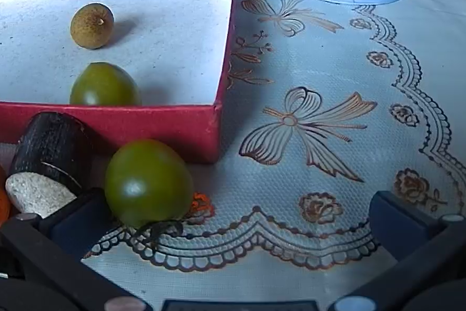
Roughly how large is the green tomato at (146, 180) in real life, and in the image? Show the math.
Physical size ≈ 2.9 cm
Opposite edges: (138, 140), (156, 221)
Size in pixels = √((156 - 138)² + (221 - 140)²) = 83 px
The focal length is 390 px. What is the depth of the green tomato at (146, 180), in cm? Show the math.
Depth = focal length · physical size / size in pixels = 390 · 2.9 / 83 = 13.6 cm
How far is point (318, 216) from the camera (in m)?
0.154
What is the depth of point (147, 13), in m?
0.285
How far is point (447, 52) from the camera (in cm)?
26.3
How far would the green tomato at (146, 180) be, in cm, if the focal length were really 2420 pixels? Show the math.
Depth = focal length · physical size / size in pixels = 2420 · 2.9 / 83 = 84.6 cm
